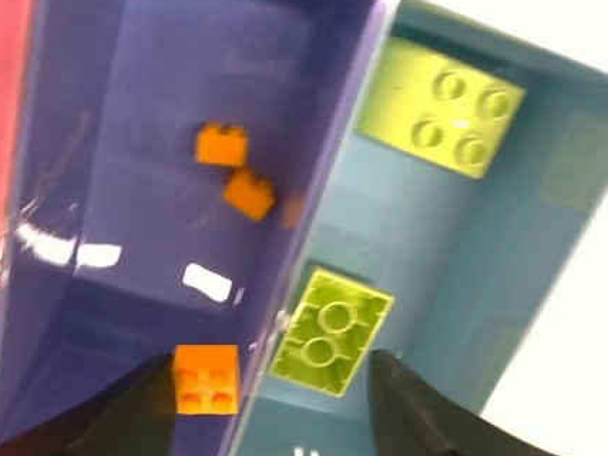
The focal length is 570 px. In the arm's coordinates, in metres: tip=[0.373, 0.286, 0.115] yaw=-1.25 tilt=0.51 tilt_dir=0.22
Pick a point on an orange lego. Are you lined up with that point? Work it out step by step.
Orange lego: pixel (205, 369)
Where the gripper would land: (271, 344)
Offset right in the image ≈ -0.016 m
Offset up in the image ≈ 0.003 m
Image right, in the arm's axes = (cos(yaw), sin(yaw)) = (cos(-1.25), sin(-1.25)) = (0.315, -0.949)
Image up, in the arm's axes = (-sin(yaw), cos(yaw)) = (0.949, 0.315)
Move = offset right * image right + offset up * image up = -0.016 * (0.315, -0.949) + 0.003 * (0.949, 0.315) = (-0.002, 0.016) m
Goal = tip + move = (0.373, 0.286) + (-0.002, 0.016) = (0.371, 0.302) m
Length of the move = sqrt((-0.002)^2 + 0.016^2) = 0.016 m
Lined up (within 0.02 m)? 0.016 < 0.02, so yes
